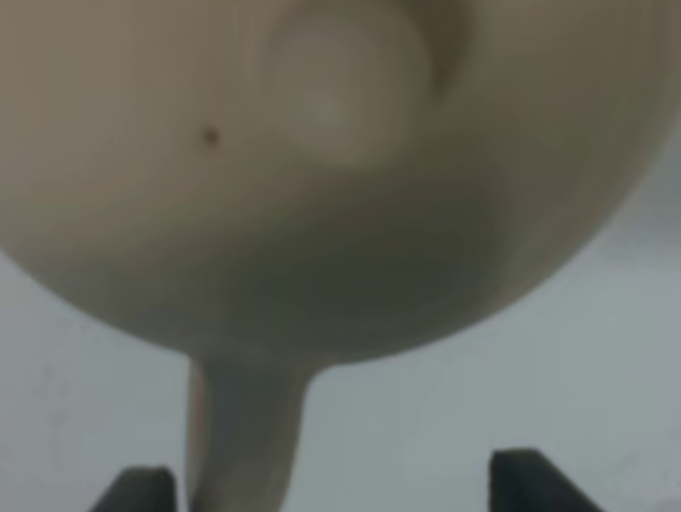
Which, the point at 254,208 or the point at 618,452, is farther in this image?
the point at 618,452

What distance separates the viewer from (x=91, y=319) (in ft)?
0.570

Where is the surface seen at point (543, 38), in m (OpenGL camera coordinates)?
(0.030, 0.033, -0.150)

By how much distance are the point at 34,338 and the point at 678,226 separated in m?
0.119

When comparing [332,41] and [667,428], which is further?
[667,428]

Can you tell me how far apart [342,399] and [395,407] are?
11 mm

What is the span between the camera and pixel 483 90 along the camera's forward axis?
152 mm

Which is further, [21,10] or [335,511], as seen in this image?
[335,511]

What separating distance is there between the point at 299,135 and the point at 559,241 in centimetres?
5.3

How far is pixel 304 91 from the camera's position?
14.9 centimetres

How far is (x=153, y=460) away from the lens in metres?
0.194

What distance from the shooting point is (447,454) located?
0.680ft

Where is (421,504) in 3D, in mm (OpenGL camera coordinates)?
(17, -54, -213)

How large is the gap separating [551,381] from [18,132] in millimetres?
114

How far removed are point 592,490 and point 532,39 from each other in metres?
0.106

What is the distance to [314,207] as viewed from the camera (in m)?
0.155

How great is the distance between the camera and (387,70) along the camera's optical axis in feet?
0.489

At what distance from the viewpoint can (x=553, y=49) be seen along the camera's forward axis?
15.1 centimetres

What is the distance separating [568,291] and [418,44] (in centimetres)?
6.5

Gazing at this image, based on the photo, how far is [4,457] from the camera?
0.617ft

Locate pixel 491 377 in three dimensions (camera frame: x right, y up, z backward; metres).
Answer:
(0.030, -0.024, -0.198)
